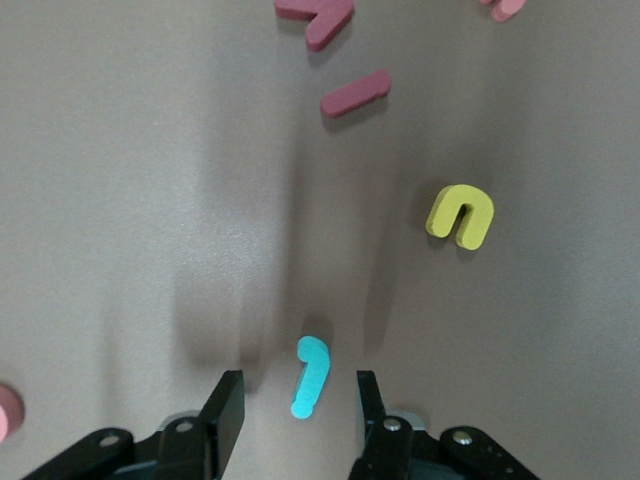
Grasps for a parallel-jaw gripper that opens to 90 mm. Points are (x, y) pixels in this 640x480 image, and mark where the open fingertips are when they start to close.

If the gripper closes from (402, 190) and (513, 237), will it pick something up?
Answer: Yes

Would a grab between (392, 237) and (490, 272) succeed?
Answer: No

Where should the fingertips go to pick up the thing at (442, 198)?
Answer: [[409, 194], [506, 233]]

